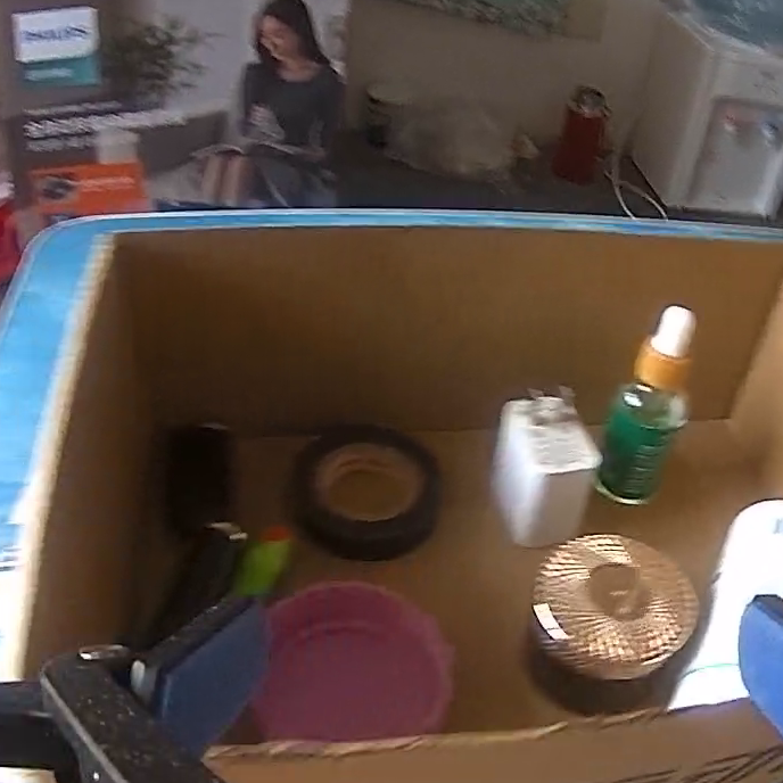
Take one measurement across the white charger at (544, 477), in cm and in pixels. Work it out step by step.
Physical size ≈ 6.8 cm
Edges: (537, 547), (553, 395)
Size in the image = sqrt((553 - 537)^2 + (547 - 395)^2) = 153 px
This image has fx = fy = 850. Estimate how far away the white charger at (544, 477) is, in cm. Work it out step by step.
Depth = focal length * physical size / size in the image = 850 * 6.8 / 153 = 37.8 cm
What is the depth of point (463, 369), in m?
0.40
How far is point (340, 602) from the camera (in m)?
0.31
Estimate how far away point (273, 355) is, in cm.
37.1
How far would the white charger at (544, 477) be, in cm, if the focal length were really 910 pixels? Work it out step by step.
Depth = focal length * physical size / size in the image = 910 * 6.8 / 153 = 40.4 cm
